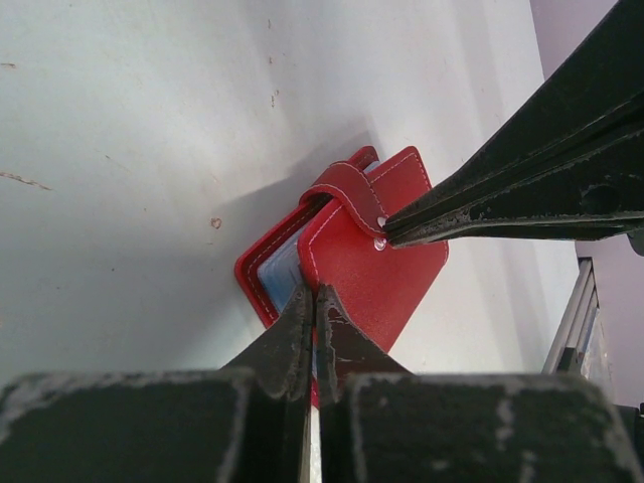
less depth (the pale-blue strip at (279, 275) vs the card holder at (379, 277)):
the pale-blue strip
camera depth of the spot at pixel (325, 143):
191 millimeters
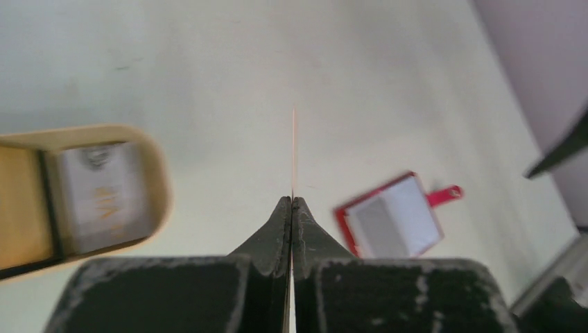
less depth (the spot at pixel (191, 103) vs the whitish card at (105, 198)):
the whitish card at (105, 198)
camera depth of the holder at (392, 218):
388 millimeters
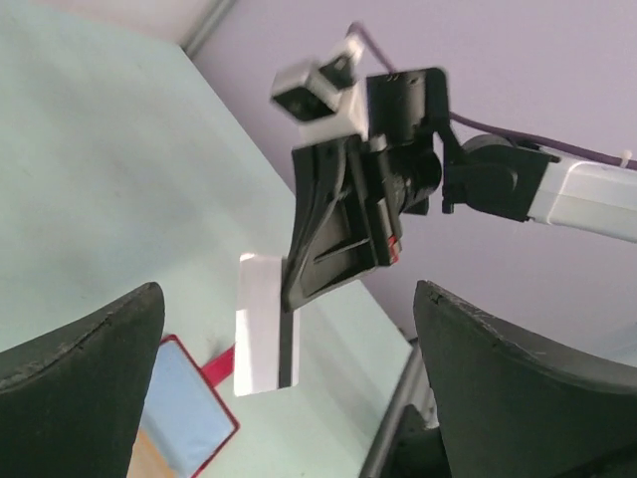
less depth (the card at (267, 324) vs the holder at (182, 408)):
the card
camera depth of the spot at pixel (333, 184):
301 millimeters
